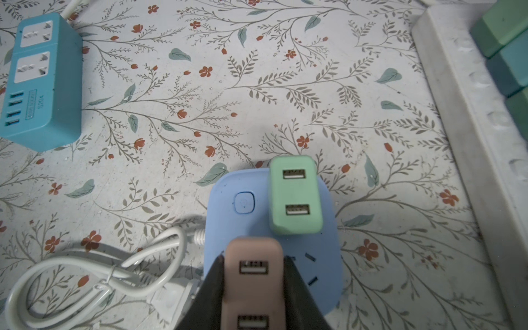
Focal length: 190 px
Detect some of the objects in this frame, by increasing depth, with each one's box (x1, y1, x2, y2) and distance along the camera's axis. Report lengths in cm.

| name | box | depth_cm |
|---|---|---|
| green block | [269, 156, 323, 235] | 9.8 |
| blue charging base | [204, 169, 343, 315] | 13.6 |
| white coiled power cord | [5, 227, 205, 330] | 14.1 |

